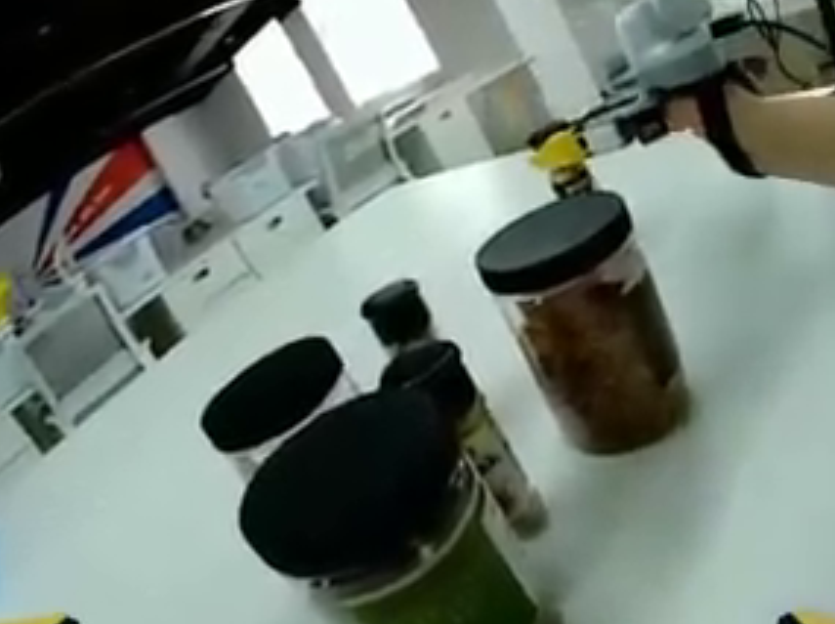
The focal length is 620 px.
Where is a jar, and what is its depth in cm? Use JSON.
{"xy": [569, 276], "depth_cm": 28.3}
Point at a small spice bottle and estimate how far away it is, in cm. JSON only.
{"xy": [435, 370], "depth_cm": 27.4}
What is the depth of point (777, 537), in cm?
22.6
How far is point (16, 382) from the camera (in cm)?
198.7
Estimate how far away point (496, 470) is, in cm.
29.2
